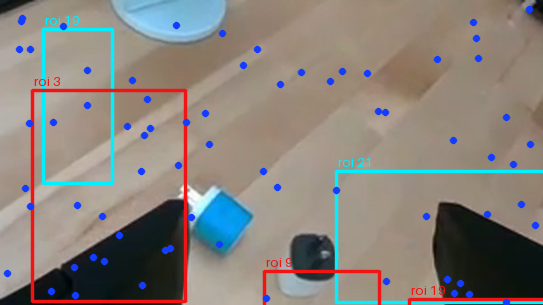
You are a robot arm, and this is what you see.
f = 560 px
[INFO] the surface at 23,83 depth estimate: 40.9cm
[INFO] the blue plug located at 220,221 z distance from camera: 36.3cm
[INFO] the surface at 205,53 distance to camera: 48.7cm
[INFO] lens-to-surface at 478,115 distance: 56.0cm
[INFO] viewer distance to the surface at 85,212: 36.8cm
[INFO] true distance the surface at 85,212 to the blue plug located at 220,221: 9.0cm
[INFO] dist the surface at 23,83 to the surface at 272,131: 19.5cm
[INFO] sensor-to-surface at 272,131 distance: 46.1cm
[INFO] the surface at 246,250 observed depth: 39.1cm
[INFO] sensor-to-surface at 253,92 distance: 47.8cm
